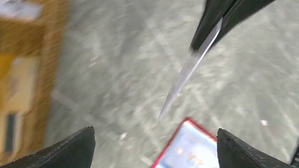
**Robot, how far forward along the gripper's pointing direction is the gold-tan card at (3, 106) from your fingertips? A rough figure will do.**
approximately 5 inches

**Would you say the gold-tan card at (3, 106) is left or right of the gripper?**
left

